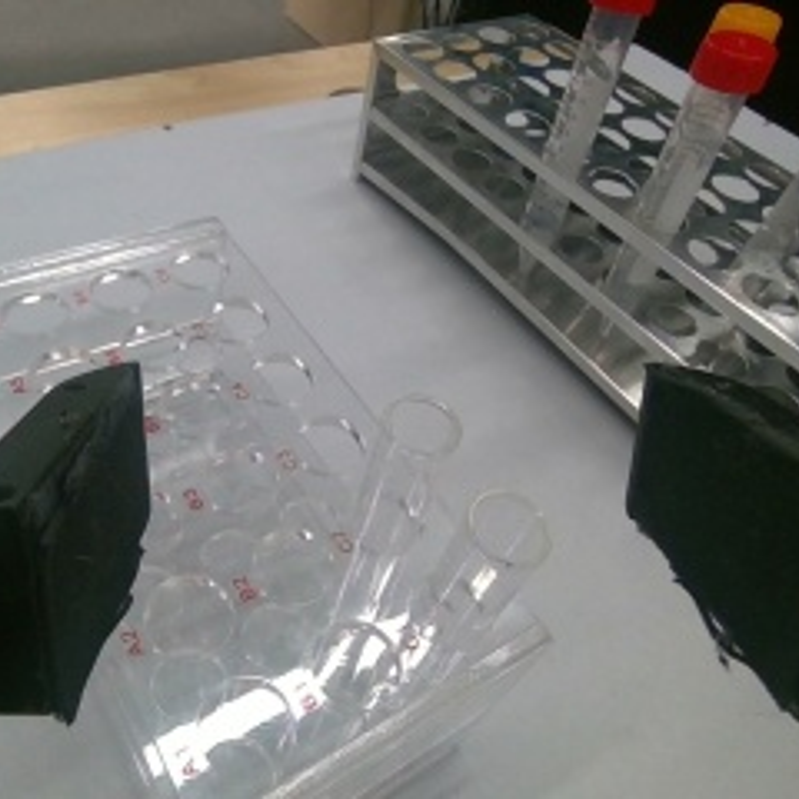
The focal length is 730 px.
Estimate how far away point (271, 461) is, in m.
0.171
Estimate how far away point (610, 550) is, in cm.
24.9
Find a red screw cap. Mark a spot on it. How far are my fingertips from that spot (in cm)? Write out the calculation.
Where the fingertips would meet: at (380, 412), depth ≈ 11.2 cm
Red screw cap: at (734, 58), depth ≈ 20.7 cm
Ahead = object depth − fingertip depth = 20.7 − 11.2 = 9.5 cm
Right of the fingertips ≈ 11.1 cm
Down from the fingertips ≈ -10.1 cm
Straight-line distance = √(ahead² + right² + down²) = √(9.5² + 11.1² + (-10.1)²) = 17.8 cm
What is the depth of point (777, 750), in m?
0.210
